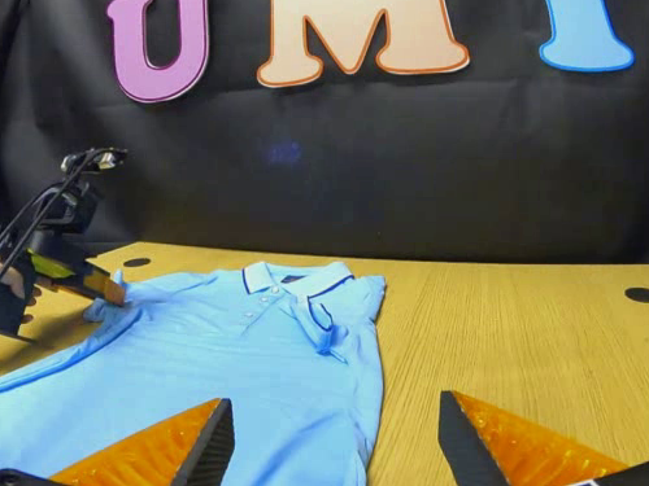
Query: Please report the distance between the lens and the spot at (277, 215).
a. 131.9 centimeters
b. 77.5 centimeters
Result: b
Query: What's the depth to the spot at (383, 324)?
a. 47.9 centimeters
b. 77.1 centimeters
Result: a
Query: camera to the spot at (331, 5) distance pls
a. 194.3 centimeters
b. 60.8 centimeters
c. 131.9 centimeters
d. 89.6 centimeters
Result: b
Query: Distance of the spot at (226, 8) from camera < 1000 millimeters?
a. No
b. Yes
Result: b
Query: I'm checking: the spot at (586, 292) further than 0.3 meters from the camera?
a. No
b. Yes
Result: b
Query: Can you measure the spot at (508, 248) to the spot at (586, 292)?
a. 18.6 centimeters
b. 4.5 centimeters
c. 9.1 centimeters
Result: a
